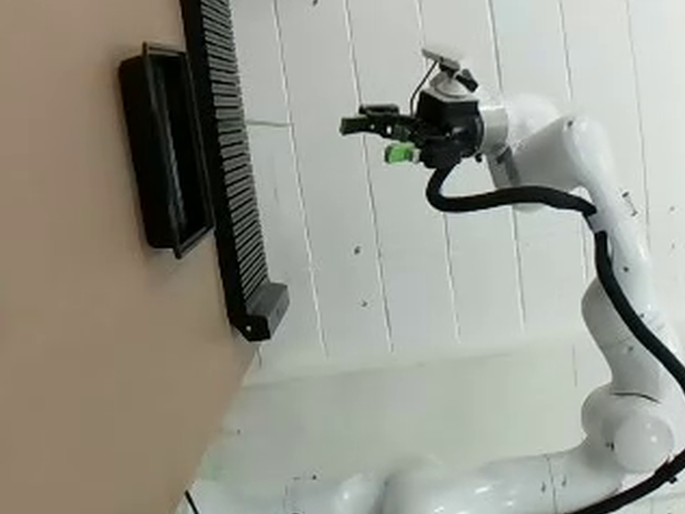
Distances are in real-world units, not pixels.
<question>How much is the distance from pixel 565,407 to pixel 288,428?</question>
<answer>Somewhere around 0.79m.</answer>
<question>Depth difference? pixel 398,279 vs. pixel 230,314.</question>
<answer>1.22m farther.</answer>
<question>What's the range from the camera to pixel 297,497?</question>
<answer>Roughly 1.08m from the viewpoint.</answer>
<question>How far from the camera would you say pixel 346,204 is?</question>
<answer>Maybe 2.14m.</answer>
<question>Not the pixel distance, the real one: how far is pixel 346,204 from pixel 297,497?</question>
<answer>Straight line: 1.17m.</answer>
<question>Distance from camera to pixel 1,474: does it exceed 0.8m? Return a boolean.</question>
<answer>false</answer>
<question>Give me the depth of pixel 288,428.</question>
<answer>Roughly 2.20m from the viewpoint.</answer>
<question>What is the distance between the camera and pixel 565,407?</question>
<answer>2.12m.</answer>
